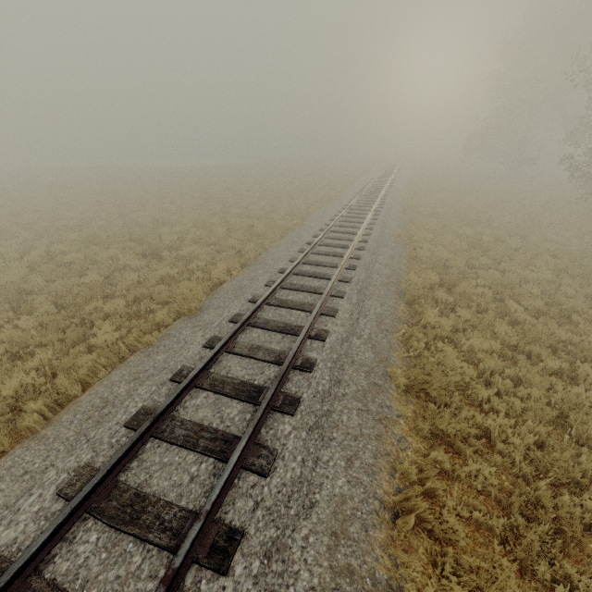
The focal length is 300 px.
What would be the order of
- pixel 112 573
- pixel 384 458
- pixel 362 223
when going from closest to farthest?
pixel 112 573 → pixel 384 458 → pixel 362 223

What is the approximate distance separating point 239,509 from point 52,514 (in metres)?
2.30

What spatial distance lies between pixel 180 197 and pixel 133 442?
24040 mm

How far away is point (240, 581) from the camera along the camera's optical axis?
3.12 m

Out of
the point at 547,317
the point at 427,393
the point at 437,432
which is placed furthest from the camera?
the point at 547,317

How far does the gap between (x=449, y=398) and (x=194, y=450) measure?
4.75 metres

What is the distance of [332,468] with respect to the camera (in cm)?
432

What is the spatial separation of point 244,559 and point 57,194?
30.9 meters

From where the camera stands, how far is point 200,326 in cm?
753

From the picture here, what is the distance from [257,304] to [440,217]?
15.3m

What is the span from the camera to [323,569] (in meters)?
3.32

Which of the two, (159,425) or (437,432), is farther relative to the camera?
(437,432)

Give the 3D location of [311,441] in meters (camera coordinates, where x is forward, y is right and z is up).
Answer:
(4.61, 0.24, -2.27)

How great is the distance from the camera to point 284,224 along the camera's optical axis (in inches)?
636

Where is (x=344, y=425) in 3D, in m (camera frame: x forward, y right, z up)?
(4.96, 0.81, -2.18)

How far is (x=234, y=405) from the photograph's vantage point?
5.14 metres

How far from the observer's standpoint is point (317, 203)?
72.1ft

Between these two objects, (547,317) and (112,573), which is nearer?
(112,573)

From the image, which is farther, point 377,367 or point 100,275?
point 100,275

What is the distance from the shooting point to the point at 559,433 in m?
5.47

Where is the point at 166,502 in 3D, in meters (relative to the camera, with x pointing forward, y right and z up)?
(3.73, -1.64, -2.60)
